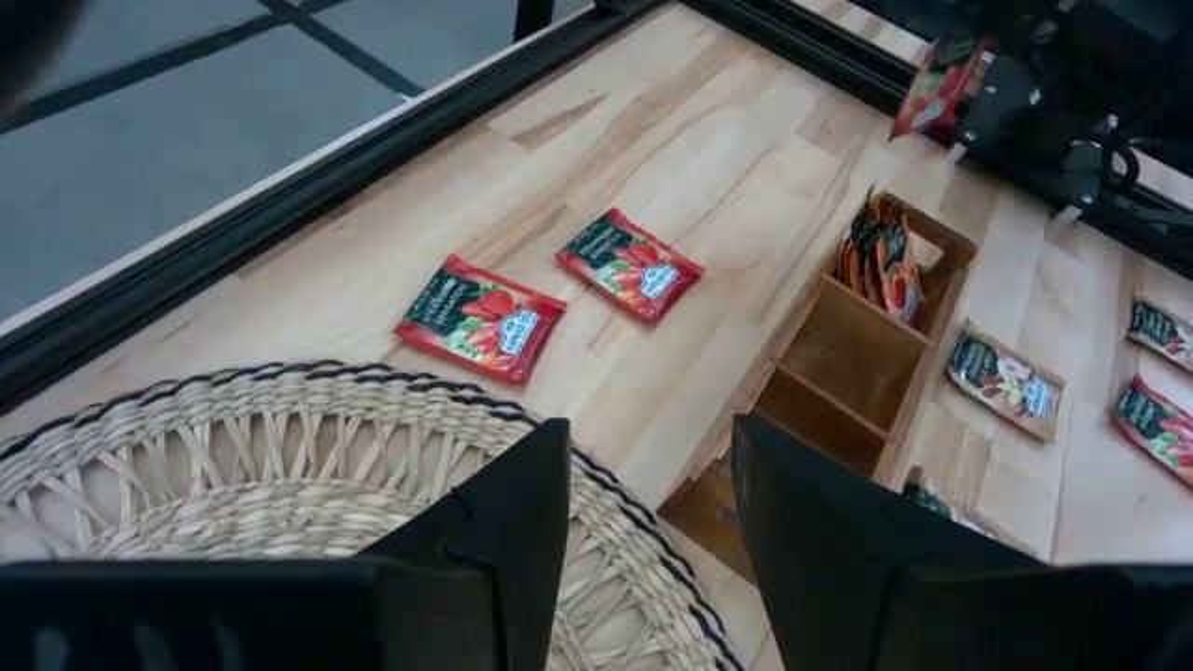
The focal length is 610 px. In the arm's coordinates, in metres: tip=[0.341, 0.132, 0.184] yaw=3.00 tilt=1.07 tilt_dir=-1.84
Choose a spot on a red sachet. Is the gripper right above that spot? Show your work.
Red sachet: at (478, 319)
Going straight down, the gripper lands at: (526, 667)
Offset right in the image ~ -0.042 m
Offset up in the image ~ 0.166 m
Image right, in the arm's axes = (cos(yaw), sin(yaw)) = (cos(3.00), sin(3.00)) = (-0.990, 0.141)
Image up, in the arm's axes = (-sin(yaw), cos(yaw)) = (-0.141, -0.990)
Move = offset right * image right + offset up * image up = -0.042 * (-0.990, 0.141) + 0.166 * (-0.141, -0.990) = (0.018, -0.170) m
Goal = tip + move = (0.341, 0.132) + (0.018, -0.170) = (0.359, -0.038) m
Distance to move = sqrt(0.018**2 + (-0.170)**2) = 0.171 m
Lined up (within 0.02 m)? 0.171 >= 0.02, so no
